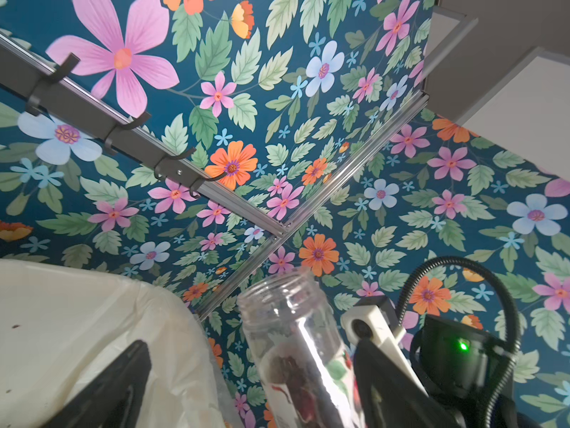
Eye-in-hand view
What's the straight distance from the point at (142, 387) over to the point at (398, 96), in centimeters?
Best guess: 77.0 centimeters.
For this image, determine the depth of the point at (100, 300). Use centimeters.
Close to 23.5 centimeters.
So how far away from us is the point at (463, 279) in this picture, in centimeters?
About 60.0 centimeters from the camera.
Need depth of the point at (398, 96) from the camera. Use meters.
Looks like 0.673 meters.
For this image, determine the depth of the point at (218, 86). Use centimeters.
Its depth is about 35.5 centimeters.
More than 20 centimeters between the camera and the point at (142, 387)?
no
